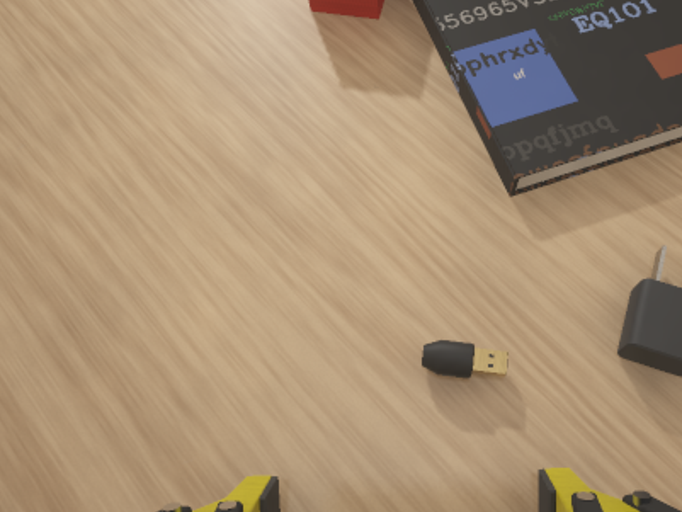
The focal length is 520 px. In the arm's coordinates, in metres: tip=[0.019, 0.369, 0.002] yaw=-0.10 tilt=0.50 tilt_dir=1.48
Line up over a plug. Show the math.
Plug: pixel (463, 359)
Where the gripper would land: (409, 505)
Error right in the picture ≈ 0.020 m
Error up in the picture ≈ 0.046 m
Picture right, in the arm's axes = (cos(yaw), sin(yaw)) = (cos(-0.10), sin(-0.10)) = (0.995, -0.100)
Picture up, in the arm's axes = (-sin(yaw), cos(yaw)) = (0.100, 0.995)
Move = error right × picture right + error up × picture up = 0.020 × (0.995, -0.100) + 0.046 × (0.100, 0.995) = (0.025, 0.044) m
Goal = tip + move = (0.019, 0.369) + (0.025, 0.044) = (0.044, 0.413) m
Length of the move = √(0.025² + 0.044²) = 0.051 m
Lined up before moving (within 0.02 m)? 0.051 ≥ 0.02, so no
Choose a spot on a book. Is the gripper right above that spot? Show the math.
Book: pixel (584, 24)
Where the gripper would land: (409, 505)
Error right in the picture ≈ 0.084 m
Error up in the picture ≈ 0.199 m
Picture right, in the arm's axes = (cos(yaw), sin(yaw)) = (cos(-0.10), sin(-0.10)) = (0.995, -0.100)
Picture up, in the arm's axes = (-sin(yaw), cos(yaw)) = (0.100, 0.995)
Move = error right × picture right + error up × picture up = 0.084 × (0.995, -0.100) + 0.199 × (0.100, 0.995) = (0.103, 0.190) m
Goal = tip + move = (0.019, 0.369) + (0.103, 0.190) = (0.122, 0.559) m
Length of the move = √(0.103² + 0.190²) = 0.216 m
Lined up (within 0.02 m)? 0.216 ≥ 0.02, so no
